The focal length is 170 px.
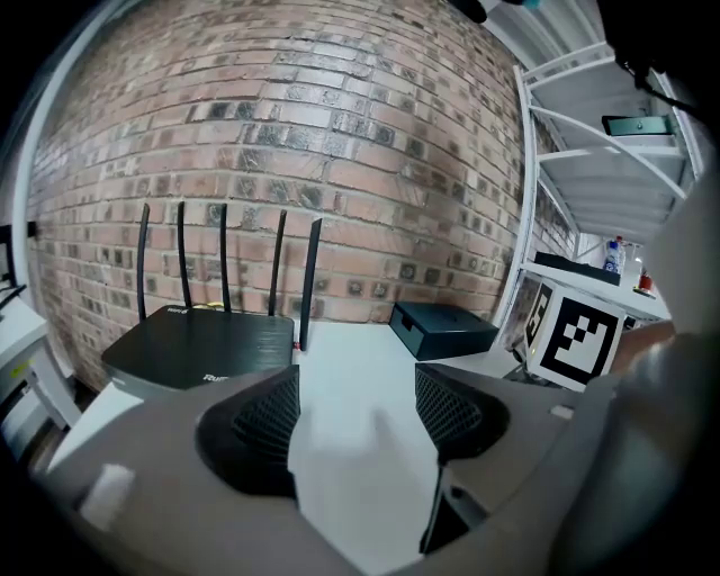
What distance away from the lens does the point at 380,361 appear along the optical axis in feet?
0.940

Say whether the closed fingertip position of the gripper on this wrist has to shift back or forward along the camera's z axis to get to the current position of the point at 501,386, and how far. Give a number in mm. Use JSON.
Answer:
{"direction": "back", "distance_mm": 65}

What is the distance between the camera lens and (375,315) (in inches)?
16.54

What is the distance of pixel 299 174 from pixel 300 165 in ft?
0.063

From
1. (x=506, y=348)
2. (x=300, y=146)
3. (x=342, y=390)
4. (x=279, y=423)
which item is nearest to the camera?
(x=279, y=423)

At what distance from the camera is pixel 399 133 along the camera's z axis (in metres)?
0.309

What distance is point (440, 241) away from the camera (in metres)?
0.409

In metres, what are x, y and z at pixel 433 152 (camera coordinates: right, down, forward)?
(0.185, -0.330, 0.339)

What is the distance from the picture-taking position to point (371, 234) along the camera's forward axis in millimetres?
362

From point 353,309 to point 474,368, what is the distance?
29.8cm

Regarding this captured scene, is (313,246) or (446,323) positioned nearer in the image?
(313,246)

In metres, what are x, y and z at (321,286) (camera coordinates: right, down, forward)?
(-0.083, 0.002, 0.367)

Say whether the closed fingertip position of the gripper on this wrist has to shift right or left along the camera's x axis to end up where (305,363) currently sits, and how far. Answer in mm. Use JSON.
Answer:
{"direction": "left", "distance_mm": 91}

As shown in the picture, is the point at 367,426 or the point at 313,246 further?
the point at 313,246

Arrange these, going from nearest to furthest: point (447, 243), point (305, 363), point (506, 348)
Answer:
point (305, 363), point (447, 243), point (506, 348)

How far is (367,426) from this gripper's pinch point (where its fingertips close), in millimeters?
122

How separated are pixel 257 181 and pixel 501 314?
78.9 cm

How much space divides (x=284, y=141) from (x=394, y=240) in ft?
1.041

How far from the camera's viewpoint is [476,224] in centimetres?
42.5

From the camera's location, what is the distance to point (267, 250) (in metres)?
0.318

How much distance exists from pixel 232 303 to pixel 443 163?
0.609 m

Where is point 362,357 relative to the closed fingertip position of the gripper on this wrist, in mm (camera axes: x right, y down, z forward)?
(-1, 75, 181)

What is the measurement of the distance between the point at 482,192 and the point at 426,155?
0.699ft

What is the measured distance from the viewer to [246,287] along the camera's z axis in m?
0.327

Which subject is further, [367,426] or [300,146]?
[300,146]

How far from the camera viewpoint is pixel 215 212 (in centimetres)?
26.8

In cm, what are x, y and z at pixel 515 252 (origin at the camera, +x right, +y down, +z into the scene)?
(52.7, -11.1, 44.8)
